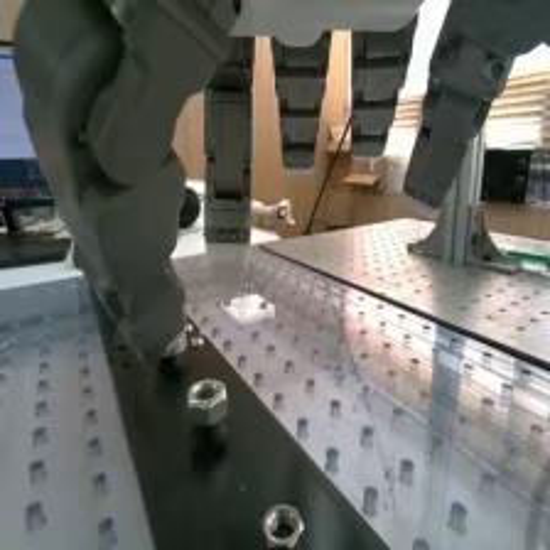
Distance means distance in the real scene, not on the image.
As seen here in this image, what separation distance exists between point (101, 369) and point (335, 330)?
0.180m

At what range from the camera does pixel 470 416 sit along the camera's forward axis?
0.186 meters

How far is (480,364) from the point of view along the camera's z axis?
0.758 feet

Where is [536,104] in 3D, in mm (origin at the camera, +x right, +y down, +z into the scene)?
(1578, -782, 2043)

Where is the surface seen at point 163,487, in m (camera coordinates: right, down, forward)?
(-0.049, 0.069, 0.143)

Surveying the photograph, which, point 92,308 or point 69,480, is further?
point 92,308

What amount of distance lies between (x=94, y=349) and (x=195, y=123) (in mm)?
2581

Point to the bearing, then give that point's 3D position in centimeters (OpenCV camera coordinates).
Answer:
(197, 342), at (-6.1, 3.9, 25.3)

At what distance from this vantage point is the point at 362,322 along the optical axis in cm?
29.5

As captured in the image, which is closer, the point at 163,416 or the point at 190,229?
the point at 163,416

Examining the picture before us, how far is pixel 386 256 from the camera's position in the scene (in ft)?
1.604

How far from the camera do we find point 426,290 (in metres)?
0.362

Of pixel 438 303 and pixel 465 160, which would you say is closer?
pixel 438 303

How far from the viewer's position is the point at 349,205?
3319mm

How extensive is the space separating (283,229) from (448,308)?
9.979ft

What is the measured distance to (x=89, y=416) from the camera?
0.195 m

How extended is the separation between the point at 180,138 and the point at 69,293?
2.379 m

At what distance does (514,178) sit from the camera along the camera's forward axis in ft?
6.495

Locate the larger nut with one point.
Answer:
(207, 401)

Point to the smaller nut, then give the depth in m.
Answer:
(283, 526), 0.113 m
